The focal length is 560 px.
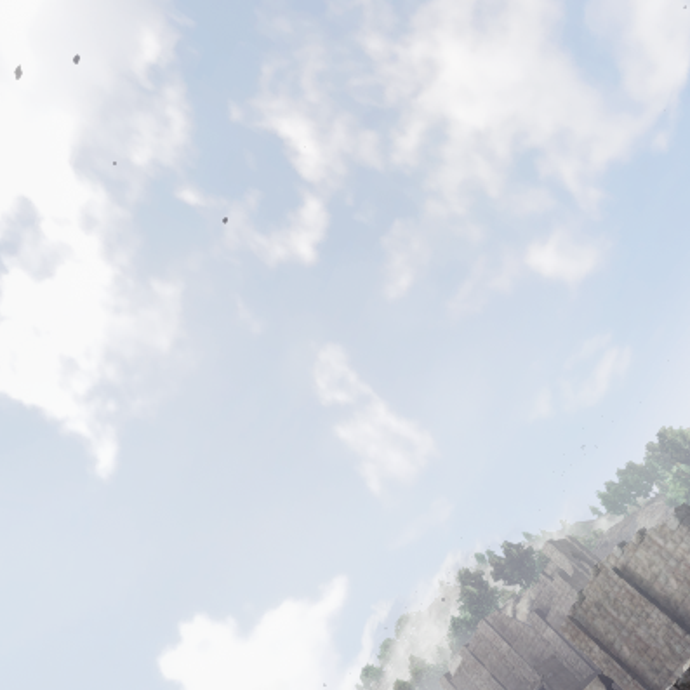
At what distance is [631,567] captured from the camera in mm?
27296

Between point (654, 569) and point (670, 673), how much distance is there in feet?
18.6

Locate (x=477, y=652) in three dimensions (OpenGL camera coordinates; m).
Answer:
(14.99, -34.48, -59.03)

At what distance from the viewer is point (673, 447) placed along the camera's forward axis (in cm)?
6351

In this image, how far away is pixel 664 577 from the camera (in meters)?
25.9

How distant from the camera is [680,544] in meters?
25.1

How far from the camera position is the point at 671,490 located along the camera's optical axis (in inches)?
2410

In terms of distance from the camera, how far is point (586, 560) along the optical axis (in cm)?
5965

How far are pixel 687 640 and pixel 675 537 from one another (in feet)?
16.6

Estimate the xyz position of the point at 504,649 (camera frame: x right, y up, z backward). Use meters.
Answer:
(17.31, -32.64, -56.40)

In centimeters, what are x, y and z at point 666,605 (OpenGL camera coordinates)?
(1612, -1307, -2607)

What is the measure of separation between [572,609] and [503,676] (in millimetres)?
33087

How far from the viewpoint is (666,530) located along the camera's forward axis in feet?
83.8

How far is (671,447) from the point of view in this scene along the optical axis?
208 feet

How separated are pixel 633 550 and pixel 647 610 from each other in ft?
9.98

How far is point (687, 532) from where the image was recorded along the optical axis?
24718 mm
